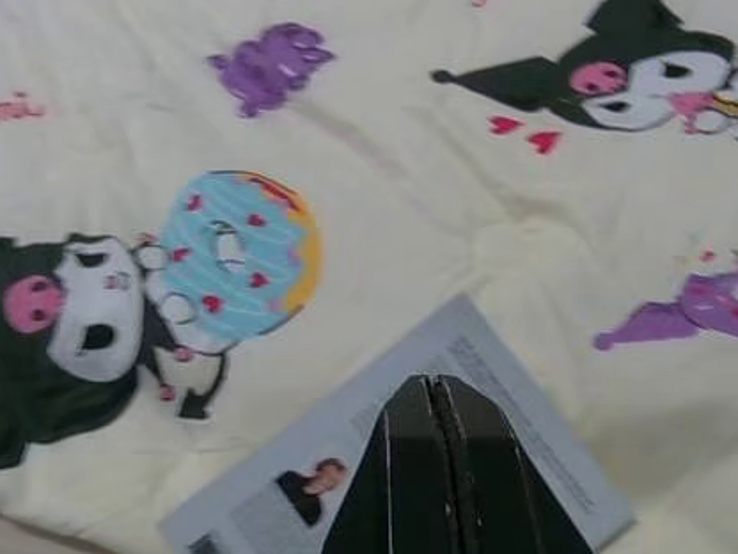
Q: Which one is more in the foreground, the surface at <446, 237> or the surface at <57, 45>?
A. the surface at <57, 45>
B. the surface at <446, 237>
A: B
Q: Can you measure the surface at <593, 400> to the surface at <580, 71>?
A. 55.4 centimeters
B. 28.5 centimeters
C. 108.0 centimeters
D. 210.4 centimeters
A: B
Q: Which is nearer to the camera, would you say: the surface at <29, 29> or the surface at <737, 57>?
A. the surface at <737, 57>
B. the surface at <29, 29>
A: A
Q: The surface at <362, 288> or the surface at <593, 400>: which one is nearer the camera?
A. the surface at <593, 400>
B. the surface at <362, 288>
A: A
